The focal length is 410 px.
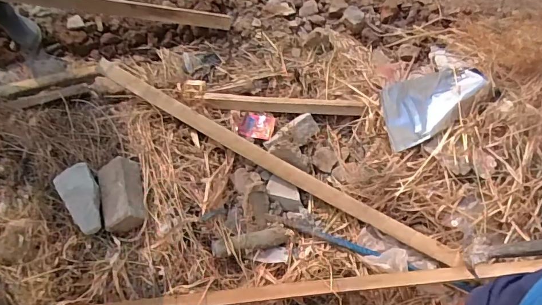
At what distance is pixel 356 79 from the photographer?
1.649 meters

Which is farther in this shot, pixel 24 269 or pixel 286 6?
pixel 286 6

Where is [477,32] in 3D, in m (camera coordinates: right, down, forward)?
(0.854, -0.496, 1.695)

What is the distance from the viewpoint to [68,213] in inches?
48.61

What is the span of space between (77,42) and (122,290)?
3.617ft

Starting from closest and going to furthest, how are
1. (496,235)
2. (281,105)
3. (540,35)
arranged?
(496,235) → (281,105) → (540,35)

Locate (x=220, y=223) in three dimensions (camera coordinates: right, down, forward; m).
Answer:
(-0.155, 0.218, 1.261)

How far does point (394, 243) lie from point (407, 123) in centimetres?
39.6

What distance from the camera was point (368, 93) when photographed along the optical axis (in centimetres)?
159.1

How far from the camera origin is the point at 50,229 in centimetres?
117.6

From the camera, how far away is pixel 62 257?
1.146 meters

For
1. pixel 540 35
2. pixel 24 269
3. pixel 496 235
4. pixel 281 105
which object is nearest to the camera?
pixel 24 269

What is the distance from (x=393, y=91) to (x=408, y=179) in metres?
0.286

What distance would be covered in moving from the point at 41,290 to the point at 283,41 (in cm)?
129.5

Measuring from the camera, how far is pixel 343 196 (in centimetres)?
136.5

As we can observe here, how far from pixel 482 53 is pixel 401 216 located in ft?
2.402

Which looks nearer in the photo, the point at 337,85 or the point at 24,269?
the point at 24,269

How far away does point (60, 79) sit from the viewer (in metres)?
1.677

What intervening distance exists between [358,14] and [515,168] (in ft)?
3.136

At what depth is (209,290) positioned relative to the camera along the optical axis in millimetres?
1177

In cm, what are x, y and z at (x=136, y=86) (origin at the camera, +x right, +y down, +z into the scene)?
(-47.7, -23.5, 148.4)

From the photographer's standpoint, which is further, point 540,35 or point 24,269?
point 540,35

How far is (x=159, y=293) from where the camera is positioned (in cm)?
119.2
